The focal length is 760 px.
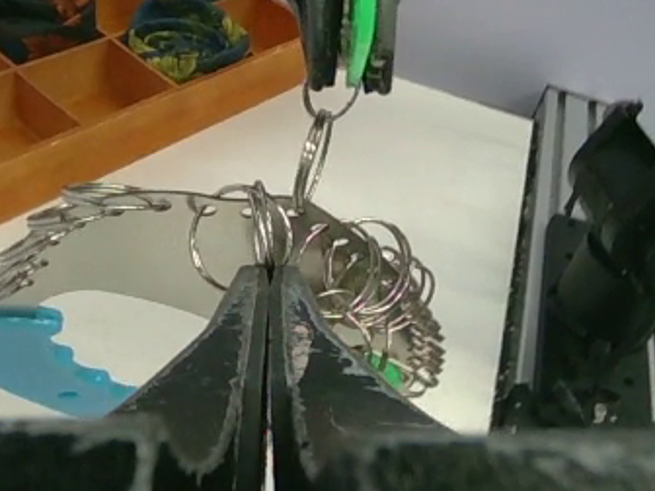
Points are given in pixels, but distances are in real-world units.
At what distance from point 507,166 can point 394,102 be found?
117 millimetres

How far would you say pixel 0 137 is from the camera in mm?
537

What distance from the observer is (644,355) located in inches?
20.02

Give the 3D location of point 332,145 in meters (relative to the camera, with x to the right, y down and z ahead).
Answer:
(0.003, -0.082, 0.619)

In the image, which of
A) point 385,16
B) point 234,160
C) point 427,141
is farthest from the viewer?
point 427,141

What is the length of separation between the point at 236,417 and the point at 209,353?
22 mm

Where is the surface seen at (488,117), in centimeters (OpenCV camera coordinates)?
(14.6, -11.8, 70.0)

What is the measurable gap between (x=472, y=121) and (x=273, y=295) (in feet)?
1.935

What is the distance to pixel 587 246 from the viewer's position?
48.4 centimetres

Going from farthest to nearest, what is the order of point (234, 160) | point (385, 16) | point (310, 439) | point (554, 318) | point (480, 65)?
point (480, 65) > point (234, 160) > point (554, 318) > point (385, 16) > point (310, 439)

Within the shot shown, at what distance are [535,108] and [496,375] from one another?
1.254ft

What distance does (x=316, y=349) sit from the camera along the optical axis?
101mm

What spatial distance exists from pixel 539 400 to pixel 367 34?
368 mm

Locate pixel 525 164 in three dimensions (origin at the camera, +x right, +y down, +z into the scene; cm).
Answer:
(16.8, -7.0, 65.7)

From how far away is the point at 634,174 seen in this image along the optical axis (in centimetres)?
42.6

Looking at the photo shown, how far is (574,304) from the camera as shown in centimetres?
49.8

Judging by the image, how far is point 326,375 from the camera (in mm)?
93

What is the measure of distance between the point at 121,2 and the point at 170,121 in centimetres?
17.3

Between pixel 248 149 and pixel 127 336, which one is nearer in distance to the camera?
pixel 127 336

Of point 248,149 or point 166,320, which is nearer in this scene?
point 166,320

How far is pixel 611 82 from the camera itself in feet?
2.431

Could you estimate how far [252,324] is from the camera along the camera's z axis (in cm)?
11.1

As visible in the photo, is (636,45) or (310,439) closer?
(310,439)
